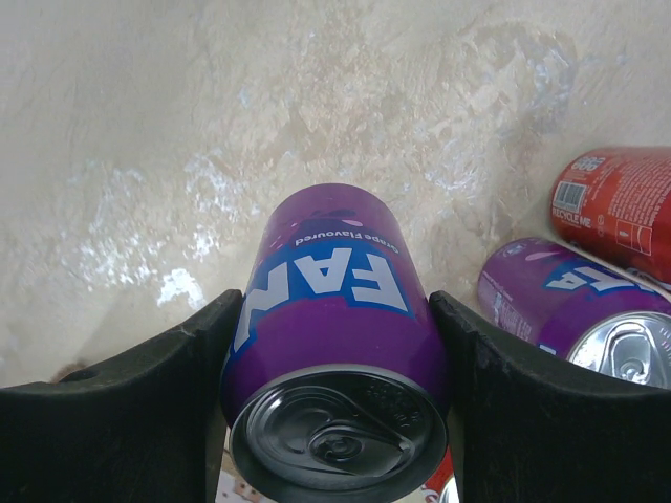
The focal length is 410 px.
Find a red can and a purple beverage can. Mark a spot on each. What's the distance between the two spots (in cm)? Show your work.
Red can: pixel (611, 196), depth ≈ 19.2 cm
Purple beverage can: pixel (337, 387), depth ≈ 9.3 cm
Gap across the image ≈ 14.1 cm
Depth gap = 19.2 - 9.3 = 9.9 cm
Total distance = √(gap across the image² + depth gap²) = √(14.1² + 9.9²) = 17.2 cm
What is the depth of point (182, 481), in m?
0.093
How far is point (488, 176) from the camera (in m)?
0.257
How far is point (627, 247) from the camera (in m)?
0.182
